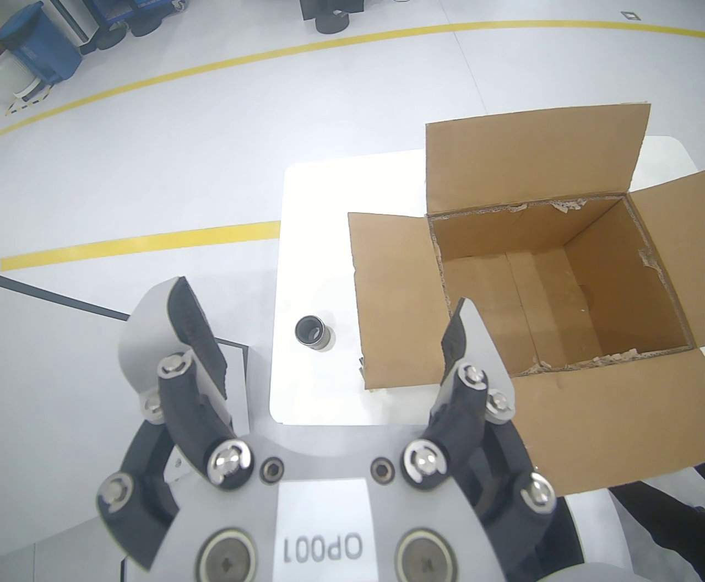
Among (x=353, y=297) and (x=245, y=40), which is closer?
(x=353, y=297)

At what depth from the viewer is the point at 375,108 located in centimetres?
152.9

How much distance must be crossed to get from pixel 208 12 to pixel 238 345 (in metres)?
3.07

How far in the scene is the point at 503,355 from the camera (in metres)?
0.45

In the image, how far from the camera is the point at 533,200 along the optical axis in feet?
1.21

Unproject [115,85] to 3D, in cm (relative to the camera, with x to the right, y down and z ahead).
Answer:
(-179.3, -164.8, 197.7)

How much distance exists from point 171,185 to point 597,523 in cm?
222.4

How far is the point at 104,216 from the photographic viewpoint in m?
1.48

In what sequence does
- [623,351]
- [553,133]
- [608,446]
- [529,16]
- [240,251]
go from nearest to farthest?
1. [608,446]
2. [553,133]
3. [623,351]
4. [240,251]
5. [529,16]

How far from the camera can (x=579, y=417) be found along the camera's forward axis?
0.853ft

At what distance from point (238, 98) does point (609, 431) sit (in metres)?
2.22

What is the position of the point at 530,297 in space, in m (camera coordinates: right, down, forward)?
(0.366, 0.019, 0.479)

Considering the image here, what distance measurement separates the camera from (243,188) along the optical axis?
143.5 cm

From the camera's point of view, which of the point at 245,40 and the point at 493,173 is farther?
the point at 245,40

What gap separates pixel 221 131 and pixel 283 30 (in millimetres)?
1114

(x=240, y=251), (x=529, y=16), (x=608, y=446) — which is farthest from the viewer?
(x=529, y=16)

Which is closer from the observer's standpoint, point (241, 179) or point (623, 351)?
point (623, 351)

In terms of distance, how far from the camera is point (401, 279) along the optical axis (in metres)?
0.34

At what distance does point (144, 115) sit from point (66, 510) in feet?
7.58

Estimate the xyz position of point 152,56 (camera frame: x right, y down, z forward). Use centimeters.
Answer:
(-154.8, -196.1, 206.1)

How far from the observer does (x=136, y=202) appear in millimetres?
1485

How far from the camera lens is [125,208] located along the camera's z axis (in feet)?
4.86

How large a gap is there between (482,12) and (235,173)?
7.050ft
